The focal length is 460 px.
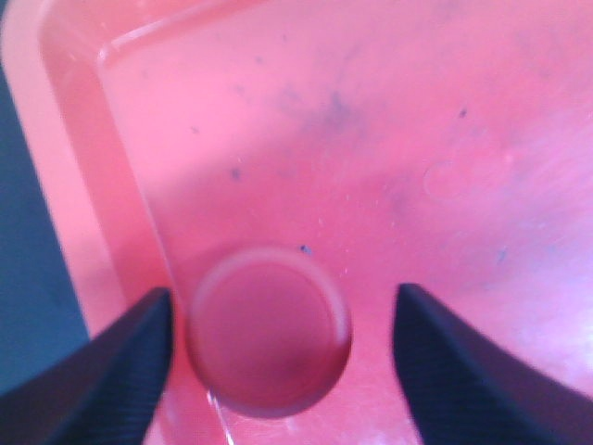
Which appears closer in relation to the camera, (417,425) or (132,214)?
(417,425)

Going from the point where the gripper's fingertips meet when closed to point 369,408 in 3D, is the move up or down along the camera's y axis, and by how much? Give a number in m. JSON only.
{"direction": "down", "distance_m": 0.051}

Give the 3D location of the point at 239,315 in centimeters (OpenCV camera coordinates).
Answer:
(-1.2, 2.8, 11.3)

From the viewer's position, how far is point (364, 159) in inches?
7.66

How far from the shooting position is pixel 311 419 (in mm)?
181

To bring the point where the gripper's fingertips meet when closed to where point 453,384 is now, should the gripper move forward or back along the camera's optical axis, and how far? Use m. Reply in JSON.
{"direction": "back", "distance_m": 0.034}

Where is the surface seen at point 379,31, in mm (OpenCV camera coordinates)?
(40, -75, 203)

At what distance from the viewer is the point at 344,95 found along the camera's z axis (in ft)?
0.65

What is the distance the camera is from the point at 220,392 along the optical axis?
112 mm

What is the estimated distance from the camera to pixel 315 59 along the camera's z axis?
0.665ft

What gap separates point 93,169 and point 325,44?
111 millimetres

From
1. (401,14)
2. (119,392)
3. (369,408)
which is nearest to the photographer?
(119,392)

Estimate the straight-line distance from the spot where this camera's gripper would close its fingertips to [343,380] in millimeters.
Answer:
77

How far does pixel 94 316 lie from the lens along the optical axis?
161 mm

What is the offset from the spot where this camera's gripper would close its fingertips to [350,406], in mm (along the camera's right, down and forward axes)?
(24, 50, 60)

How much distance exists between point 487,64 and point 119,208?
165mm

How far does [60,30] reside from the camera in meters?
0.18

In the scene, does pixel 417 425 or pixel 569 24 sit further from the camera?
pixel 569 24

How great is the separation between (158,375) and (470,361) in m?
0.07

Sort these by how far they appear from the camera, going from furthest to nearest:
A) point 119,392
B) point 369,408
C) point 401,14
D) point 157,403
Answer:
point 401,14, point 369,408, point 157,403, point 119,392

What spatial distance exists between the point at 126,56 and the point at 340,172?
10.9 centimetres

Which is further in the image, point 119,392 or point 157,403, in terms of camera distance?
point 157,403

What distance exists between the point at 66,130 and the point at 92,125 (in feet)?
0.05

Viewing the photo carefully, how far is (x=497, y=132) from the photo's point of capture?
19.3 centimetres

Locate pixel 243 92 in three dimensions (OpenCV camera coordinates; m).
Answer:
(-0.020, -0.048, 0.203)

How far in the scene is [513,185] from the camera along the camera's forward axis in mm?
189

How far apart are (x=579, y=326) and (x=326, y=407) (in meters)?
0.10
